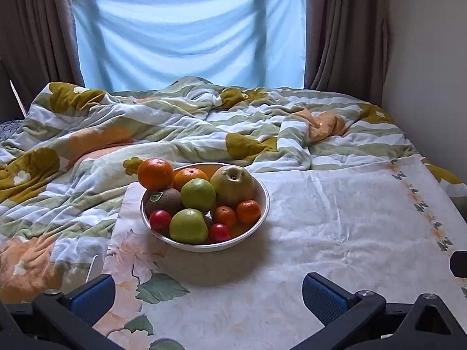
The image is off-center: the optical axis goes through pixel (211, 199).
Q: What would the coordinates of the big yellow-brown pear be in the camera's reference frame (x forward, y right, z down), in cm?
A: (42.8, 3.6, -4.0)
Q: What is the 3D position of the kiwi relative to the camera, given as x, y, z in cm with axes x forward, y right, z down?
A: (42.3, -6.2, -1.3)
